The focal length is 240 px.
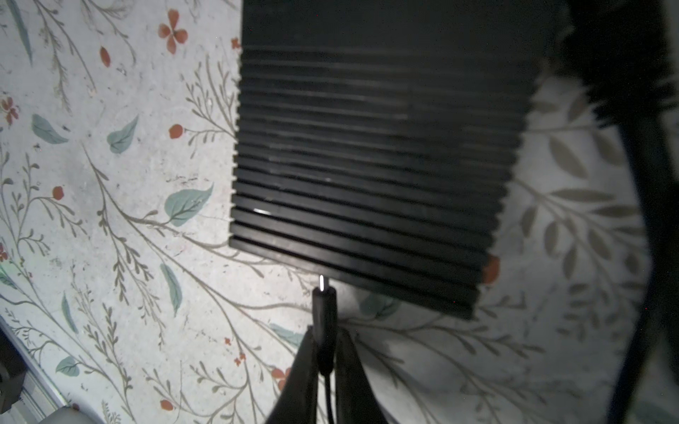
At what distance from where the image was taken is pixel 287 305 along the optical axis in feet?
0.331

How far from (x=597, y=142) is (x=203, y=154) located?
5.03 inches

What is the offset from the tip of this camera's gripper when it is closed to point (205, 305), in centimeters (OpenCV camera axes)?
(-5.8, -0.5, 2.2)

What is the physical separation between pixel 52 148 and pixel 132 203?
6.5 cm

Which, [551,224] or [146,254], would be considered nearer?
[551,224]

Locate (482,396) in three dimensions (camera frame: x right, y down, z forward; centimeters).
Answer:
(5.3, 6.1, 8.1)

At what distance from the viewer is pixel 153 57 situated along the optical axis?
100 mm

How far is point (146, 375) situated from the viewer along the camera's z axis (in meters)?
0.143

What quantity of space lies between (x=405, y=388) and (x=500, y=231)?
65 millimetres

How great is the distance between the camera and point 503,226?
7.1cm

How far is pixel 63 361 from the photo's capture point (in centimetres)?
17.3

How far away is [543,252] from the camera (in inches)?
2.71

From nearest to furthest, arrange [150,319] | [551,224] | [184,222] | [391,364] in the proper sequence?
1. [551,224]
2. [391,364]
3. [184,222]
4. [150,319]

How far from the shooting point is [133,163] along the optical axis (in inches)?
4.53

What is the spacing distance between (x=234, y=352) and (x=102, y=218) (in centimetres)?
9.9

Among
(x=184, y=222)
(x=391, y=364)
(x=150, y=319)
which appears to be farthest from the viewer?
(x=150, y=319)

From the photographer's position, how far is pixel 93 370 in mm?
161

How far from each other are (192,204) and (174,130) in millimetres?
31

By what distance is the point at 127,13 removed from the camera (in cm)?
10.1

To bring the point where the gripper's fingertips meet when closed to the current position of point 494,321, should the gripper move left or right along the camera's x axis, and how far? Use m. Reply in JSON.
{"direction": "right", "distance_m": 0.055}

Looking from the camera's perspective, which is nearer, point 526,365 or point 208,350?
point 526,365

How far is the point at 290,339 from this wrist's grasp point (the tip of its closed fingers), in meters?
0.018

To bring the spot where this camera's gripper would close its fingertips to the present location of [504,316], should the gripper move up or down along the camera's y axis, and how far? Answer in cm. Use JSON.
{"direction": "up", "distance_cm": 1.8}

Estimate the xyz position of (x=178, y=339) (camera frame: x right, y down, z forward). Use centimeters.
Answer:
(-7.9, 6.6, 12.7)

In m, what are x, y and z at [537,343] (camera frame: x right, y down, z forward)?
(0.065, 0.040, 0.073)

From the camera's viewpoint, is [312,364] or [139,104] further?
[139,104]
